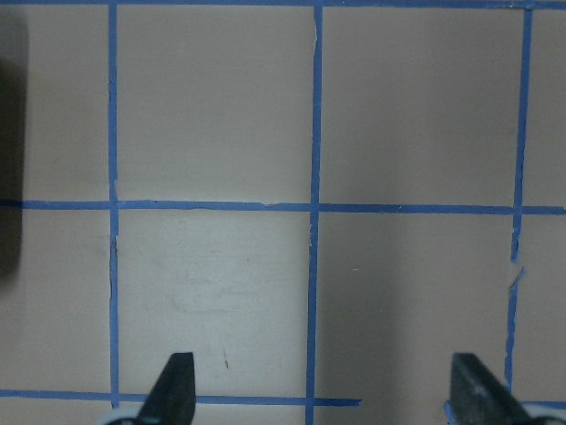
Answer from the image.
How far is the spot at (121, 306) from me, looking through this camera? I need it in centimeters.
51.8 cm
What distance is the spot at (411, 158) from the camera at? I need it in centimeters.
50.0 cm
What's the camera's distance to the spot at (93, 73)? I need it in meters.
0.500 m
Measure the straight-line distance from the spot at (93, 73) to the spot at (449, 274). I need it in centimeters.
48.7 cm
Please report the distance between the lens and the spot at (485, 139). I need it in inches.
19.6 in
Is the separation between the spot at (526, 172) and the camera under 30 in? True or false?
true
